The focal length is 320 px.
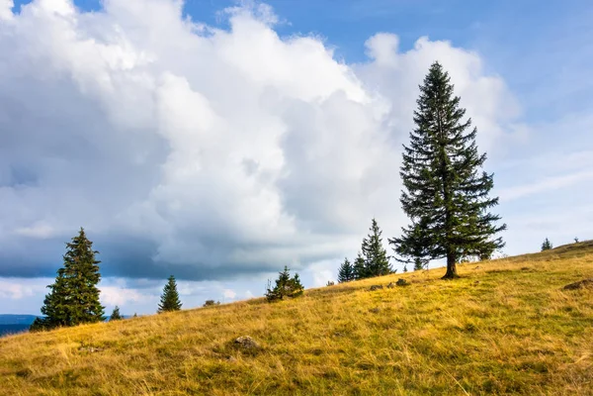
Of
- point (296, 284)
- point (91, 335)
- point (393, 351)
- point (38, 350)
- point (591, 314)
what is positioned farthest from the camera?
point (296, 284)

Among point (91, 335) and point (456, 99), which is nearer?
point (91, 335)

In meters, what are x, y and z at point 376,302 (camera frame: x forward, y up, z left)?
(14.61, -4.76, -3.63)

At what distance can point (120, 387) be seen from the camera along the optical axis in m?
6.77

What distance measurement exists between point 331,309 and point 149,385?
840cm

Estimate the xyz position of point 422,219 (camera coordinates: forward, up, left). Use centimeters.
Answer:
(2178, -145, -858)

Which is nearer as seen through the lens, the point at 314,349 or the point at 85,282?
the point at 314,349

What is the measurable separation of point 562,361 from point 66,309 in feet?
128

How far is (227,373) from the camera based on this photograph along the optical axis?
712 cm

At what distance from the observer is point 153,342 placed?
11.9 meters

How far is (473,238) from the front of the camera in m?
21.2

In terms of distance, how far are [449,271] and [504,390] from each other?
18.3m

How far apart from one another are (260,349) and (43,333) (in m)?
18.3

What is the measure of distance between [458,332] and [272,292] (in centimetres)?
1359

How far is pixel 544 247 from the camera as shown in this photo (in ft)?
209

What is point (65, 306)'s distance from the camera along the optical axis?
3138 cm

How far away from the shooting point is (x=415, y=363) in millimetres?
6625

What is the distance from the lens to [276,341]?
9.69 m

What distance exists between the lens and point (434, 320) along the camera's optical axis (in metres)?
10.1

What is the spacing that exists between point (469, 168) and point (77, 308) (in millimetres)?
37832

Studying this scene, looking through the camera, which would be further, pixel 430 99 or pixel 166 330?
pixel 430 99

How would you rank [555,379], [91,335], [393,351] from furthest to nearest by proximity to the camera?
[91,335]
[393,351]
[555,379]

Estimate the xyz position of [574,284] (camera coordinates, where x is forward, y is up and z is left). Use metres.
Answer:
(12.81, -3.46, -11.14)
